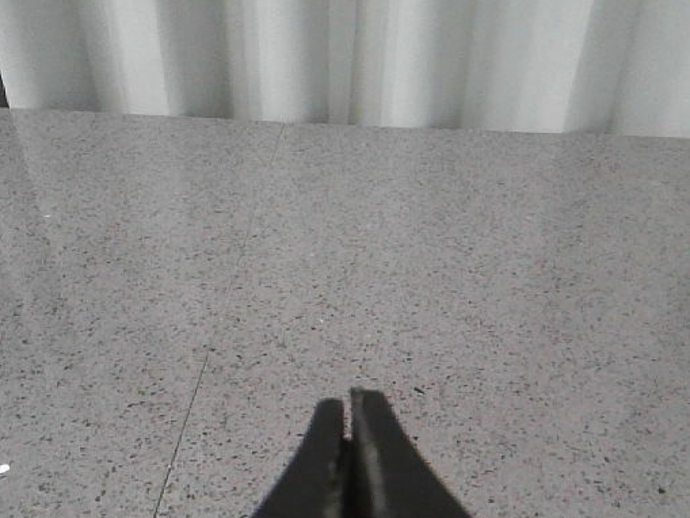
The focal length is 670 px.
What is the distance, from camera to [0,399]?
14.20 inches

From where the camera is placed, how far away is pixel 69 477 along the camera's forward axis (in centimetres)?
32.1

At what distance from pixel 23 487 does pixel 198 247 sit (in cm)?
21.1

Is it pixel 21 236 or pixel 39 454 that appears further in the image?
pixel 21 236

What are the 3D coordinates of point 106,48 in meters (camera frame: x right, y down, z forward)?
(-0.234, -0.207, 0.659)

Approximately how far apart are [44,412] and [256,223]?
216 mm

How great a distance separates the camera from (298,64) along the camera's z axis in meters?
0.653

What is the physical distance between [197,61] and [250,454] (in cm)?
44.8

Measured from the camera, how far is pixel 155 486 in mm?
319

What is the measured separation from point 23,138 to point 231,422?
0.412m

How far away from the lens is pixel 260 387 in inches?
14.70

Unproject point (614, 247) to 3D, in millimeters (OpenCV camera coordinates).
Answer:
(201, -9, 503)

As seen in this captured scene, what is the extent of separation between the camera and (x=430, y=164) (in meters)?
0.607

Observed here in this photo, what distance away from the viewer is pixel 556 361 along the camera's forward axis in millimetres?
399

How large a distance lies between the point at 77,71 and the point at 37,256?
290 millimetres

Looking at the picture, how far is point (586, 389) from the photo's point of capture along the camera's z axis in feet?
1.248

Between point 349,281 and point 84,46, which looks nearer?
point 349,281

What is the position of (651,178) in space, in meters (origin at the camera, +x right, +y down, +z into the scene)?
(0.271, -0.071, 0.597)

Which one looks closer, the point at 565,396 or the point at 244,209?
the point at 565,396

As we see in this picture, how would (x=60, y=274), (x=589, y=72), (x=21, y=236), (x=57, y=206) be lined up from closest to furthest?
(x=60, y=274) < (x=21, y=236) < (x=57, y=206) < (x=589, y=72)

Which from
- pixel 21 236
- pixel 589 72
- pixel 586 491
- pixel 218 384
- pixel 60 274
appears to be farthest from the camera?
pixel 589 72

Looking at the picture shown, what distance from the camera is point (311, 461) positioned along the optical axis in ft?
0.293

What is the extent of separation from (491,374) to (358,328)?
0.279 ft
